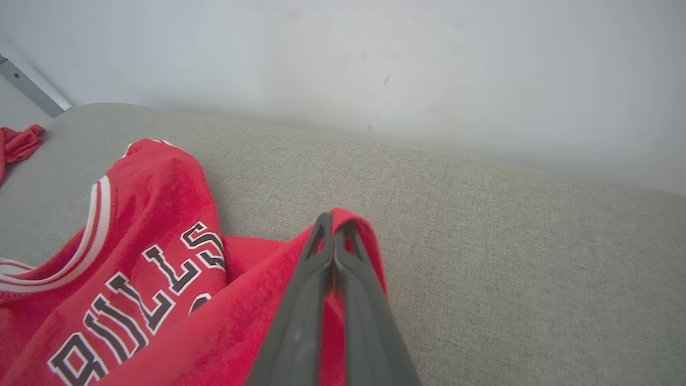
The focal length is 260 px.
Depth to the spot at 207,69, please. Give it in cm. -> Approx. 48.6 cm
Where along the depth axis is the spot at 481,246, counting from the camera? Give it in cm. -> Approx. 20.2 cm
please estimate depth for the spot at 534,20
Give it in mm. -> Approx. 246 mm
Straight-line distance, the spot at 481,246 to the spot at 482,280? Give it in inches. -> Approx. 1.1 in
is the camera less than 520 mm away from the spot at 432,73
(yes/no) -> Yes
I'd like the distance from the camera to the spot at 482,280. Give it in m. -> Approx. 0.187 m
